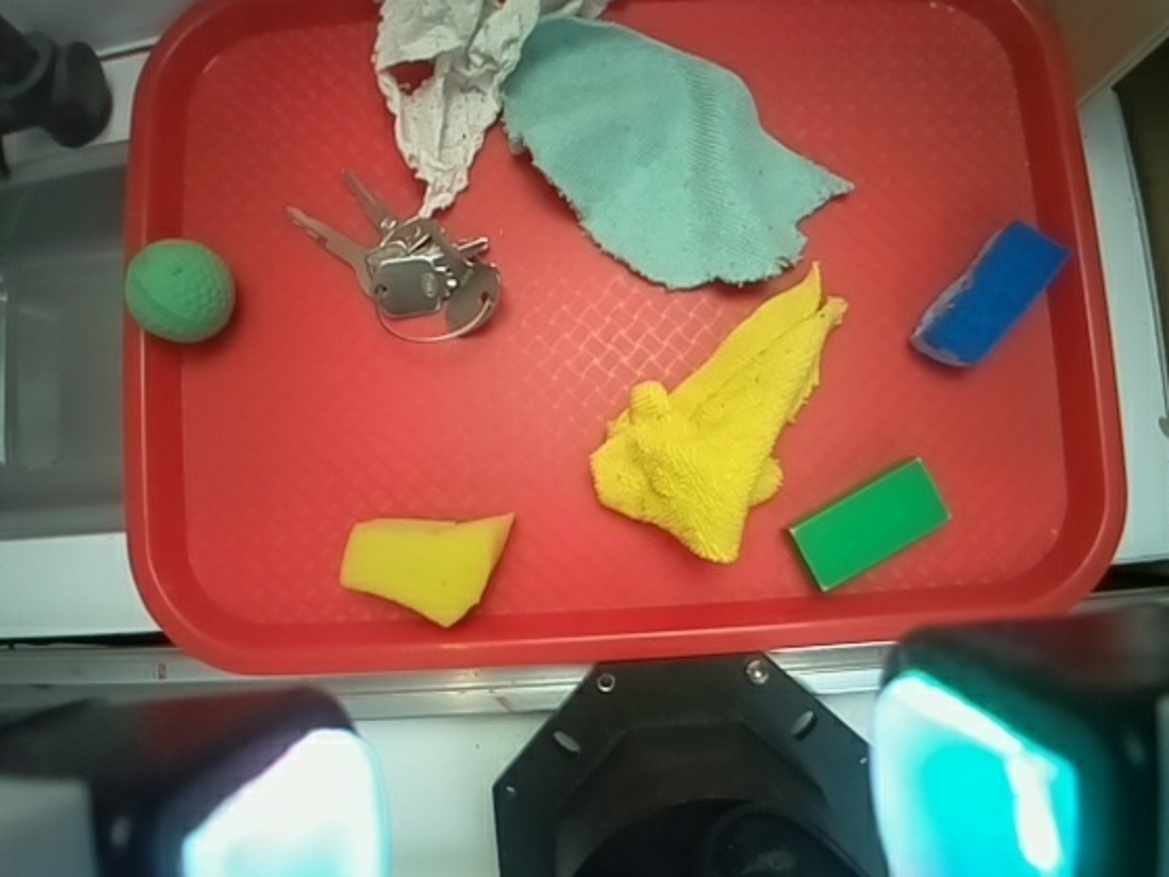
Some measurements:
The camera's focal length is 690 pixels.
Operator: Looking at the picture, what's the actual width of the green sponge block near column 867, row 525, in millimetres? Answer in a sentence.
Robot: The green sponge block near column 867, row 525 is roughly 30 millimetres across.
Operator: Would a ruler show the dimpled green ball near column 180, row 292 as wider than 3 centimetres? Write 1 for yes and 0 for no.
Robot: 1
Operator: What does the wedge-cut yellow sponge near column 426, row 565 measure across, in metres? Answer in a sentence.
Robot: Side to side, the width of the wedge-cut yellow sponge near column 426, row 565 is about 0.040 metres.
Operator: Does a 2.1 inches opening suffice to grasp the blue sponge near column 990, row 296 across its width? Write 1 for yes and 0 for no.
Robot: 1
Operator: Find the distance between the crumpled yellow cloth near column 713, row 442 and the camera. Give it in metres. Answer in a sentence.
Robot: In camera coordinates, the crumpled yellow cloth near column 713, row 442 has a depth of 0.271 metres.
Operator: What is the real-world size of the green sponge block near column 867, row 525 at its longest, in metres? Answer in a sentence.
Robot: Measured along its longest side, the green sponge block near column 867, row 525 is about 0.062 metres.
